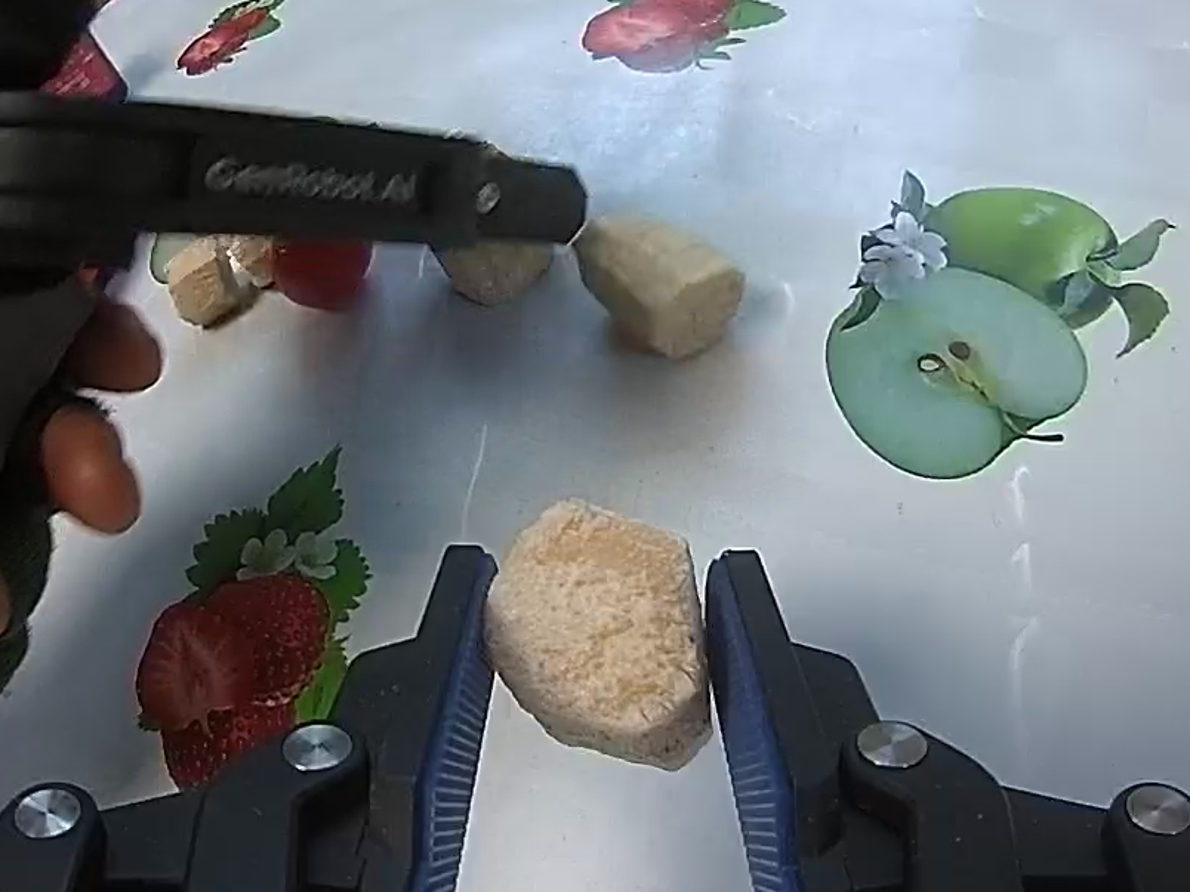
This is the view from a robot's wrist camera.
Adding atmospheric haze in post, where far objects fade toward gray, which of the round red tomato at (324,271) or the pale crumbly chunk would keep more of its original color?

the pale crumbly chunk

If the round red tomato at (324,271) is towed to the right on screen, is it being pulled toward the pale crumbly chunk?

yes

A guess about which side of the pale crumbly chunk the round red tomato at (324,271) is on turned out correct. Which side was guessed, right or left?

left

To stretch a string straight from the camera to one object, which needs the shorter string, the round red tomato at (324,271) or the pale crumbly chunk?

the pale crumbly chunk

